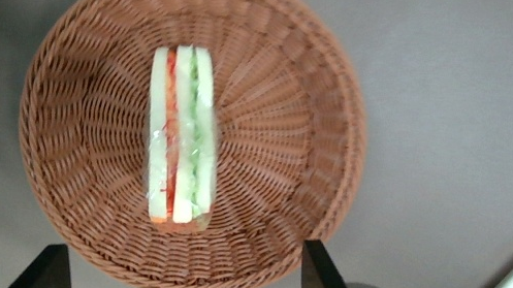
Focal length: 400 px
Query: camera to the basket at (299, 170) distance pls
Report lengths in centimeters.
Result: 38.3 cm.
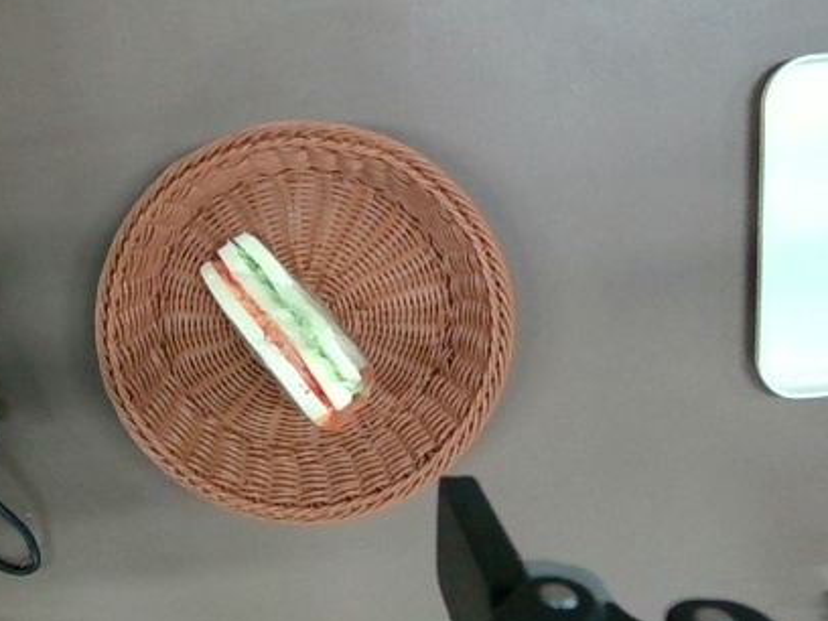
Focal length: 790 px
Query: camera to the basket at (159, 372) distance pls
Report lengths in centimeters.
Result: 58.8 cm.
